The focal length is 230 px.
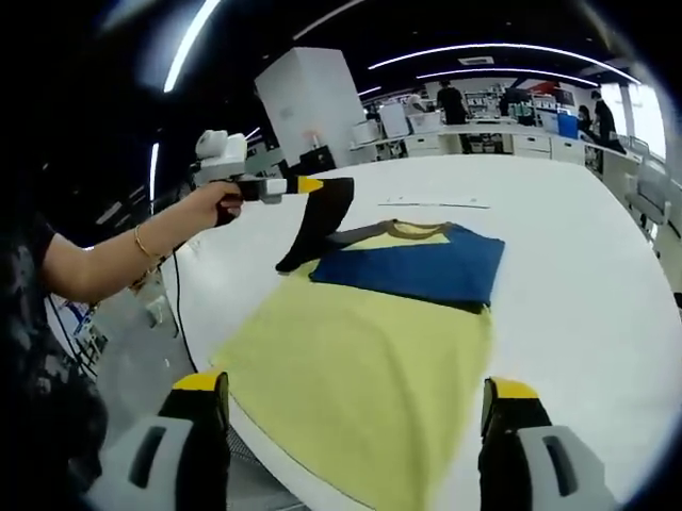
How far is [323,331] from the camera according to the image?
291 millimetres

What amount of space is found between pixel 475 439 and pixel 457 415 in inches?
1.19

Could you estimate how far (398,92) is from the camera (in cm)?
442.1

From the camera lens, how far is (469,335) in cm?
21.3

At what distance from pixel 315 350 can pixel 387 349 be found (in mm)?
91

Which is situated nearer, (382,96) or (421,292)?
(421,292)

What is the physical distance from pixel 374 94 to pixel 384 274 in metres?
6.259

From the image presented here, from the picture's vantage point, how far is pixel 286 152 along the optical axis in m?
2.773

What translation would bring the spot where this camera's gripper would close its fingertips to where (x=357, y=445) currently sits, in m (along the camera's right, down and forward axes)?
(-0.006, 0.102, 0.034)

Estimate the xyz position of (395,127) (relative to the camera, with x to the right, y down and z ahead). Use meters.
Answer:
(0.479, -1.583, 2.028)

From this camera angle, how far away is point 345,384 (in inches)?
8.61

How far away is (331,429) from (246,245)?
2.155 ft

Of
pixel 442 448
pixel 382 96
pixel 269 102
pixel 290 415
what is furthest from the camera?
pixel 382 96

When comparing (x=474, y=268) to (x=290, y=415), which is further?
(x=474, y=268)

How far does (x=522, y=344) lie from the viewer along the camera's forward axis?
0.588 feet

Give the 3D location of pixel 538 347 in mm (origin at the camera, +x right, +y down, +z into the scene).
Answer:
(197, 78, 166)

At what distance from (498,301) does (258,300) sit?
0.399 m

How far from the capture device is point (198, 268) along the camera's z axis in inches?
28.14

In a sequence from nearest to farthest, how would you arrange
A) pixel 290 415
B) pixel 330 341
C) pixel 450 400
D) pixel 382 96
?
pixel 450 400, pixel 290 415, pixel 330 341, pixel 382 96

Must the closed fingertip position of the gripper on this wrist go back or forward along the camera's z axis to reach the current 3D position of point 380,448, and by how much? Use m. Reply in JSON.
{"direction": "forward", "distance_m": 0.025}

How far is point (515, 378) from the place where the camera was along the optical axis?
0.157 metres

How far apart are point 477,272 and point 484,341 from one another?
10.6 cm

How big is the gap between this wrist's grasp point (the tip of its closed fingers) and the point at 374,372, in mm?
106

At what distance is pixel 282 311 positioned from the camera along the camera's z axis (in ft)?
1.148

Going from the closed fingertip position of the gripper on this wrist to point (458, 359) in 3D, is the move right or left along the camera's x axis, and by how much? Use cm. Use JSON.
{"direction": "right", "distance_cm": 9.7}

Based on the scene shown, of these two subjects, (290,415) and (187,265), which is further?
(187,265)

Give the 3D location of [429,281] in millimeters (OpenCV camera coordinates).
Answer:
(107, 11, 294)
